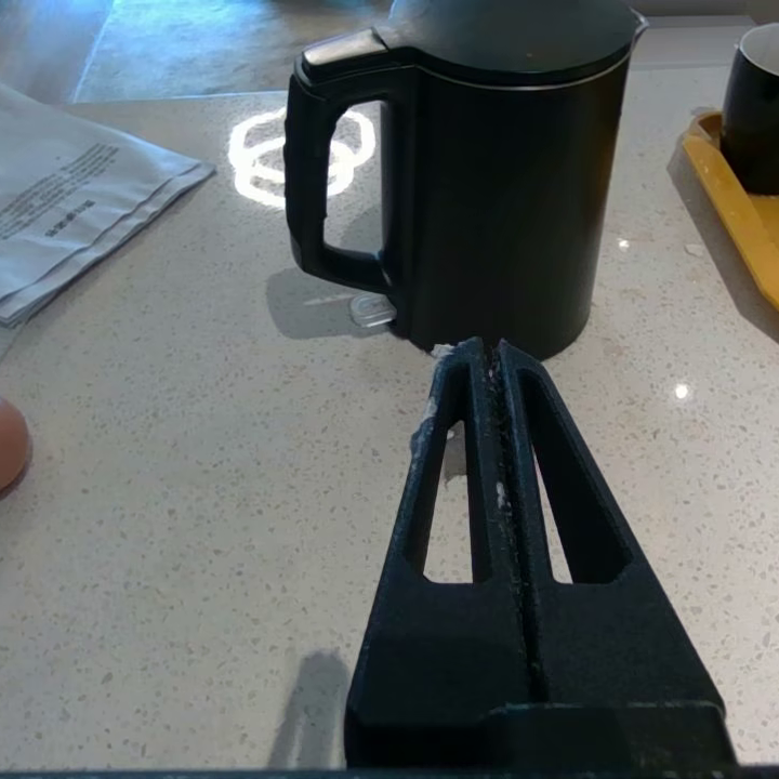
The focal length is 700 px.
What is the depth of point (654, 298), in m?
0.475
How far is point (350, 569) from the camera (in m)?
0.350
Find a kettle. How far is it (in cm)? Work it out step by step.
Location: (499, 162)
Edges: (284, 157), (609, 181)
Span in pixels = √((609 − 284)² + (181 − 157)²) = 326 px
Physical span ≈ 16.7 cm
Depth = focal length × physical span ÷ span in pixels = 700 × 16.7 ÷ 326 = 35.9 cm
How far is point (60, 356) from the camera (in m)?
0.442
